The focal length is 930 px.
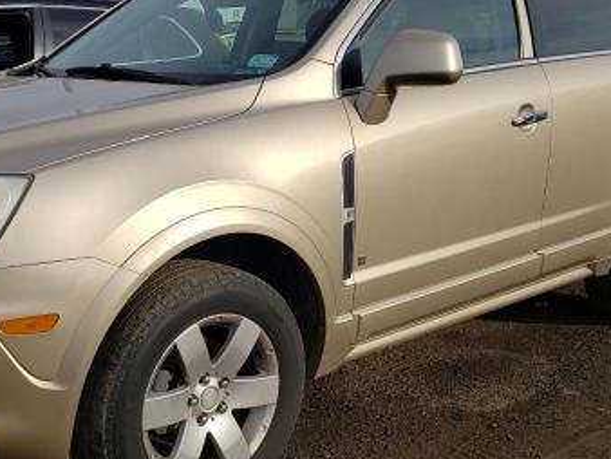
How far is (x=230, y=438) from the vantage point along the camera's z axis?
9.19 feet

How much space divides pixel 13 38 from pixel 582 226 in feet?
14.1

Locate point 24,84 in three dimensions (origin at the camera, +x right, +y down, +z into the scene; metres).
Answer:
(-1.06, -0.55, 3.43)

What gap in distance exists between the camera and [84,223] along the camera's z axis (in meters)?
2.37

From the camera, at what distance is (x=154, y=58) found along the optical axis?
352 cm

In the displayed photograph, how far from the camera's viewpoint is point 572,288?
17.9ft

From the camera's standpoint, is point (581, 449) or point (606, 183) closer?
point (581, 449)

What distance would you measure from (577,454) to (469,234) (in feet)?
2.86

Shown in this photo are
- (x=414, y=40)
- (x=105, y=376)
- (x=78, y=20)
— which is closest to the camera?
(x=105, y=376)

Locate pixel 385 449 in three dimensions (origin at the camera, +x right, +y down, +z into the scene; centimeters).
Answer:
(29, 79, 335)

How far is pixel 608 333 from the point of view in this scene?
4703mm

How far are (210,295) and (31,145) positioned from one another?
654mm

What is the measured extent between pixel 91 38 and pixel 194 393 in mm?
1947

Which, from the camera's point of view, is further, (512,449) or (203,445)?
(512,449)

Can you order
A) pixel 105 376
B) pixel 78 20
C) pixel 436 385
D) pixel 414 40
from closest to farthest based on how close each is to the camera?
1. pixel 105 376
2. pixel 414 40
3. pixel 436 385
4. pixel 78 20

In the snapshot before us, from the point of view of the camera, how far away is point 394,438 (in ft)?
11.3

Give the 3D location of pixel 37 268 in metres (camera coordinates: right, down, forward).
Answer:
(-0.68, 0.10, 2.30)

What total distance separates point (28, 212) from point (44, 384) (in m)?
0.45

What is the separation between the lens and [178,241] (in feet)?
8.37

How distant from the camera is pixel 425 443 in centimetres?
341

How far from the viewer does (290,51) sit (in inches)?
126

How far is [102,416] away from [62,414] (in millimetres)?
114
